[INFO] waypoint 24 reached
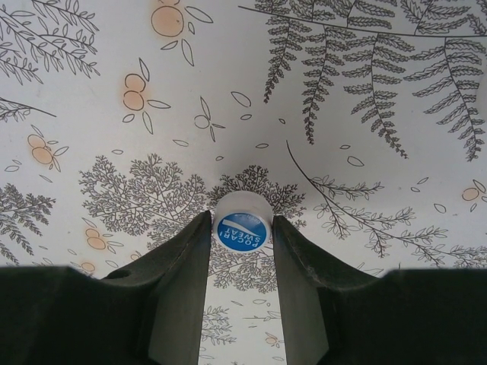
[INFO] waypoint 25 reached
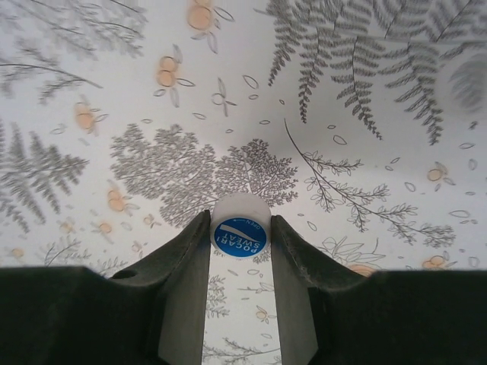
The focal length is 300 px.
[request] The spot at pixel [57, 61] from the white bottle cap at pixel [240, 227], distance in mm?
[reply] about 145mm
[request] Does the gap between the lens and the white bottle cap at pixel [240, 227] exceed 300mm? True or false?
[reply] false
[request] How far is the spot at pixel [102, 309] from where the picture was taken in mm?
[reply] about 42mm
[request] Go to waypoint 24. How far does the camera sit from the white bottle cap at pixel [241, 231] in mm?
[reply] about 142mm
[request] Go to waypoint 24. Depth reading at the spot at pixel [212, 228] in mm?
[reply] about 146mm
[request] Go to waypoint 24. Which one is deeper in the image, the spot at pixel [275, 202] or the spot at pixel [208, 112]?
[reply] the spot at pixel [275, 202]
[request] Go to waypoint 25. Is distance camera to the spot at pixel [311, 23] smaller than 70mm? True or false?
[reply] false
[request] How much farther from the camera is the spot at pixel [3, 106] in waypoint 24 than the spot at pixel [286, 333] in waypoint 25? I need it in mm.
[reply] 44mm
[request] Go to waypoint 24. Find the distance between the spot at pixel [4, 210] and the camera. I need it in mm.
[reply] about 173mm
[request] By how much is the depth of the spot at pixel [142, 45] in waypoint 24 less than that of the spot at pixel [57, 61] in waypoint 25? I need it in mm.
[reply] 52mm
